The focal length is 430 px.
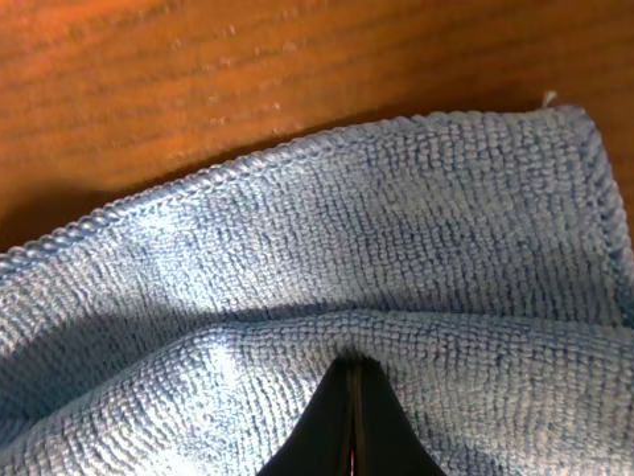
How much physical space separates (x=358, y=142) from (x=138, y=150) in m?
0.05

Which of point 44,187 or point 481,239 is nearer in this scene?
point 481,239

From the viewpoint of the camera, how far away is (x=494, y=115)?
7.4 cm

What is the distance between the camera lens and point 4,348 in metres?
0.12

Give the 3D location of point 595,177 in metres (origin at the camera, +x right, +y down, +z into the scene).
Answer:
(0.050, -0.011, 0.073)

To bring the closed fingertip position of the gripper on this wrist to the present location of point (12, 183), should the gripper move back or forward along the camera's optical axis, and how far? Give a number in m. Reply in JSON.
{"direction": "forward", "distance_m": 0.021}

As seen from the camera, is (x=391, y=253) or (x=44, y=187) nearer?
(x=391, y=253)

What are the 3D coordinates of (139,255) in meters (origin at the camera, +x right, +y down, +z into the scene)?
(-0.042, 0.004, 0.106)

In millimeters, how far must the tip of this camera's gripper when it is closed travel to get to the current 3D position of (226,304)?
36

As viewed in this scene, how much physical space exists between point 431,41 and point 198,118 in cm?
5.1

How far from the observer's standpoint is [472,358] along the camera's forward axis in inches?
3.30

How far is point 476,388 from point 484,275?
23 millimetres

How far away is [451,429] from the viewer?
0.302 ft

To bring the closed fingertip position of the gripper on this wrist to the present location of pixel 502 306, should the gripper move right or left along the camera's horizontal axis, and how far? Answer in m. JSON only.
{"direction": "right", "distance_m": 0.031}

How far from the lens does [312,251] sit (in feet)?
0.31

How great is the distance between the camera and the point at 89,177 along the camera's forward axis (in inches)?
4.25

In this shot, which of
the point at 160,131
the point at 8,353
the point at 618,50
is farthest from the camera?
the point at 8,353

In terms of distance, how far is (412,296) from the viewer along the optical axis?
91 mm

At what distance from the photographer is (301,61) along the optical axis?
8.6cm

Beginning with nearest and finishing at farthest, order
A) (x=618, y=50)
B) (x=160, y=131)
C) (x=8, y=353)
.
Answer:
(x=618, y=50), (x=160, y=131), (x=8, y=353)

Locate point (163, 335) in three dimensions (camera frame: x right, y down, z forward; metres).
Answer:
(-0.038, 0.024, 0.112)

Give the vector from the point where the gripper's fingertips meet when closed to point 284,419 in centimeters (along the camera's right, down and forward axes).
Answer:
(-1.5, 0.9, 0.9)

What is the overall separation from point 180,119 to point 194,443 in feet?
0.26

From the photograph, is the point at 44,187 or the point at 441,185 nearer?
the point at 441,185

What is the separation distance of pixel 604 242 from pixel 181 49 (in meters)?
0.09

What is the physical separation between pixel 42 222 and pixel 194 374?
57mm

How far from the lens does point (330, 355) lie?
0.309 ft
